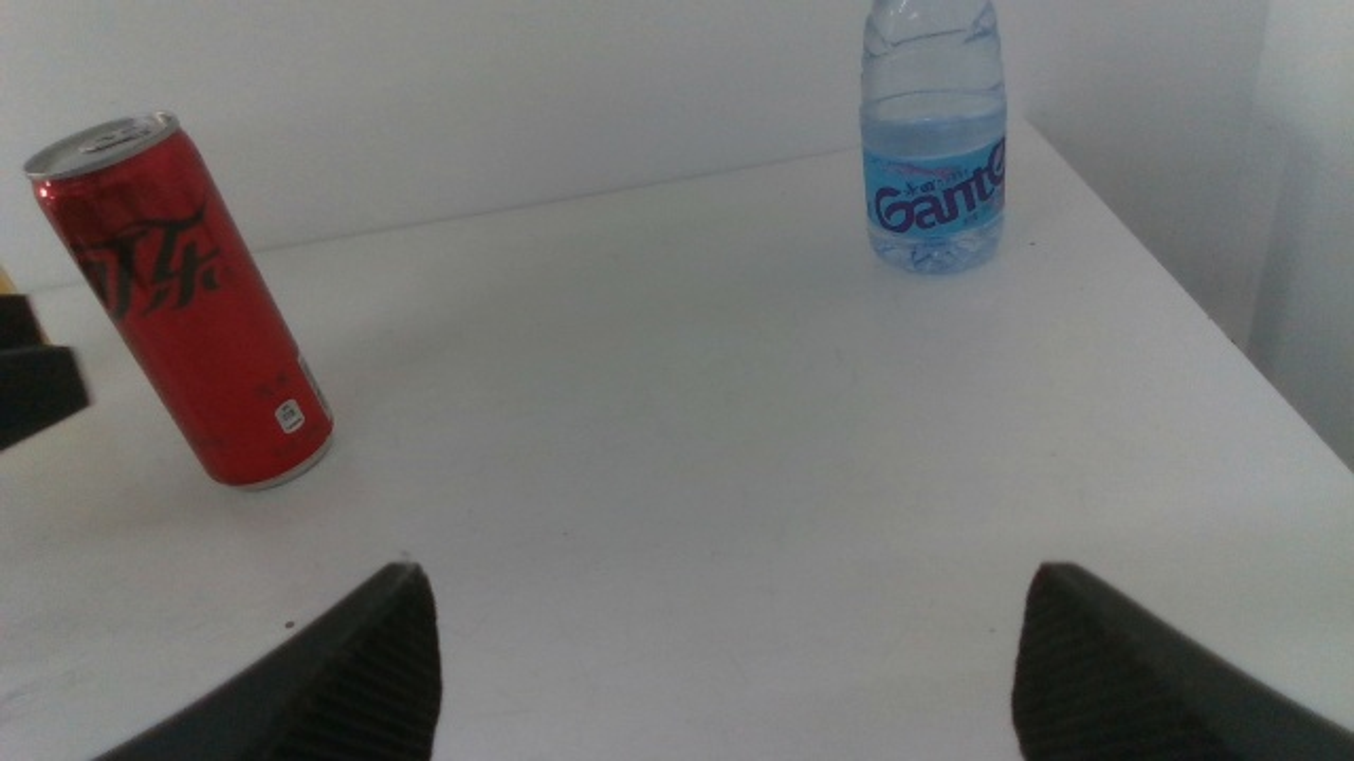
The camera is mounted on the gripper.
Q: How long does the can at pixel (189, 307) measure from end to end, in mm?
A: 154
